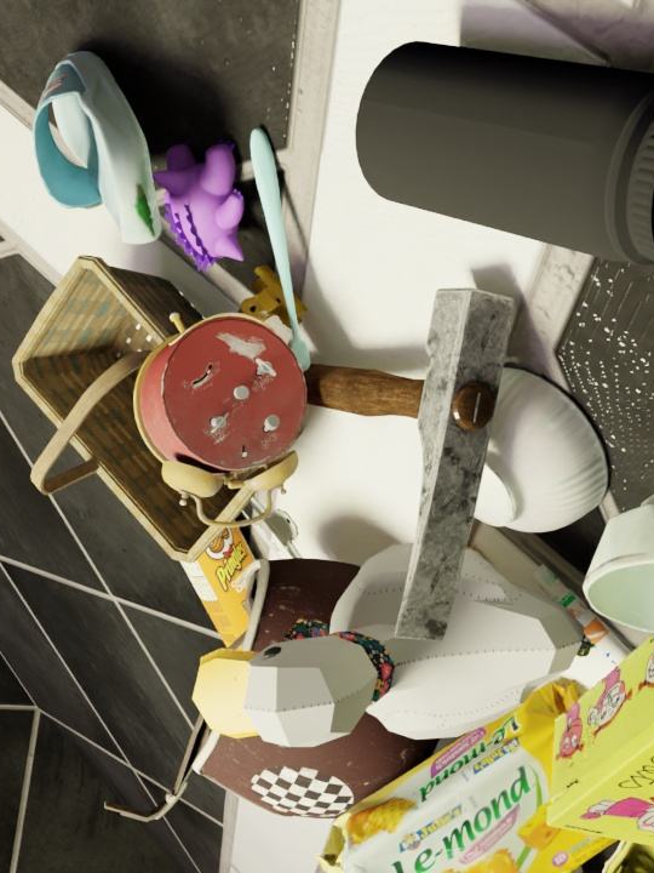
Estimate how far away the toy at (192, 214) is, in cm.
84.6
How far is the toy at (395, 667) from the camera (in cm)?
78.0
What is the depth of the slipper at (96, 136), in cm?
84.4
